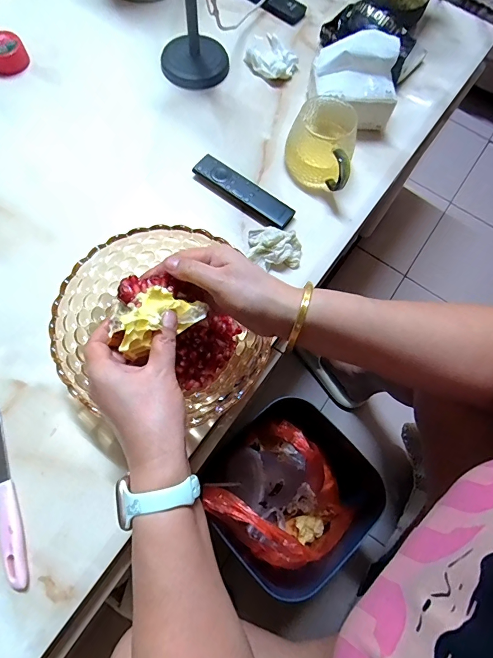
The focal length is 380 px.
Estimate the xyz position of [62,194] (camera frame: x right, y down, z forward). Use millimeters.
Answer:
(-262, -190, 540)

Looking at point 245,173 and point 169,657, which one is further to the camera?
point 245,173

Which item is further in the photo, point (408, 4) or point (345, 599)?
point (345, 599)

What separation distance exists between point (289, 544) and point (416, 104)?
684mm

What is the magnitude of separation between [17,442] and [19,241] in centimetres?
26.2

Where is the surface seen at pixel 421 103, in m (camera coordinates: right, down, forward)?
(0.286, -0.368, 0.620)

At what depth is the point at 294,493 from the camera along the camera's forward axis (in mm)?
647

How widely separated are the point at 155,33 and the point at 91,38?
4.30 inches

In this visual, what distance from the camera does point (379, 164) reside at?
0.600 metres

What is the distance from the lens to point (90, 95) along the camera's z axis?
60.9 cm

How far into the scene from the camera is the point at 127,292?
0.339 meters

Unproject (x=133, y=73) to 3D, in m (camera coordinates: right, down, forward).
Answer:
(-0.188, -0.423, 0.630)

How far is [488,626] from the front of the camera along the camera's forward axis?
0.670 feet

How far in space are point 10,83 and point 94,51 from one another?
14.6cm

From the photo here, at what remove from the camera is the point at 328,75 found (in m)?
0.542

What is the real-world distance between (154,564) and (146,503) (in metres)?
0.040

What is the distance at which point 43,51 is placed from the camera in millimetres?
628

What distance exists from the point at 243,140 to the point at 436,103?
34.0 cm

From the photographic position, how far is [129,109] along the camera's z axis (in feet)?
1.959

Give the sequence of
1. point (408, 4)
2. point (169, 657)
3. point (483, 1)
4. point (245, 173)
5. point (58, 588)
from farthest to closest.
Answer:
point (483, 1), point (408, 4), point (245, 173), point (58, 588), point (169, 657)

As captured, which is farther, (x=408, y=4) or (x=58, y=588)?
(x=408, y=4)

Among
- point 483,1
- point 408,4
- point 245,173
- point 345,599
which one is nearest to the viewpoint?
point 245,173

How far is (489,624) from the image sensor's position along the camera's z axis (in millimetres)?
205
